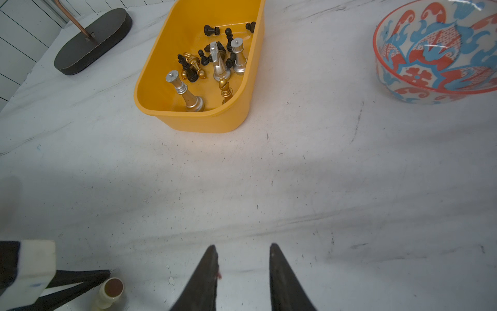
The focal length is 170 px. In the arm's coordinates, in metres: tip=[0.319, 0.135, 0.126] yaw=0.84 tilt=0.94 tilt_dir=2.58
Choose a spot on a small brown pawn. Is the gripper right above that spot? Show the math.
Small brown pawn: at (226, 91)
Where the gripper would land: (264, 251)
Offset right in the picture ~ -0.036 m
Offset up in the picture ~ 0.179 m
Picture right, in the arm's axes = (cos(yaw), sin(yaw)) = (cos(0.84), sin(0.84)) = (0.667, 0.745)
Picture up, in the arm's axes = (-sin(yaw), cos(yaw)) = (-0.745, 0.667)
Move = offset right * picture right + offset up * picture up = -0.036 * (0.667, 0.745) + 0.179 * (-0.745, 0.667) = (-0.157, 0.093) m
New position = tip + move = (0.319, 0.135) + (-0.157, 0.093) = (0.162, 0.228) m
Length of the move = sqrt((-0.157)**2 + 0.093**2) = 0.182 m
Lined up (within 0.02 m)? 0.182 >= 0.02, so no
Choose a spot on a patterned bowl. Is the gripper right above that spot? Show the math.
Patterned bowl: at (435, 40)
Where the gripper would land: (264, 251)
Offset right in the picture ~ 0.215 m
Offset up in the picture ~ 0.208 m
Picture right, in the arm's axes = (cos(yaw), sin(yaw)) = (cos(0.84), sin(0.84)) = (0.667, 0.745)
Picture up, in the arm's axes = (-sin(yaw), cos(yaw)) = (-0.745, 0.667)
Move = offset right * picture right + offset up * picture up = 0.215 * (0.667, 0.745) + 0.208 * (-0.745, 0.667) = (-0.012, 0.299) m
New position = tip + move = (0.319, 0.135) + (-0.012, 0.299) = (0.307, 0.434) m
Length of the move = sqrt((-0.012)**2 + 0.299**2) = 0.299 m
Lined up (within 0.02 m)? 0.299 >= 0.02, so no
